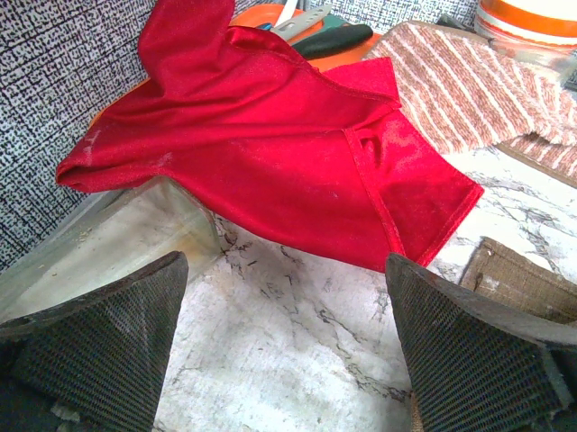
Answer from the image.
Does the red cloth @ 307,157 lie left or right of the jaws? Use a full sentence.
To grasp the red cloth @ 307,157, the jaws have to slide right.
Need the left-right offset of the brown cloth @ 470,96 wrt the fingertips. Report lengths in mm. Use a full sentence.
The TCP must translate sideways to align with the brown cloth @ 470,96, by 165 mm to the right.
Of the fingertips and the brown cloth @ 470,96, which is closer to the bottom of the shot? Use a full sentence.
The fingertips are nearer the bottom of the shot than the brown cloth @ 470,96.
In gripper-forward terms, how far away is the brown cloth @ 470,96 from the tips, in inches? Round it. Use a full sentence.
The axial distance from the jaws to the brown cloth @ 470,96 is 8 in.
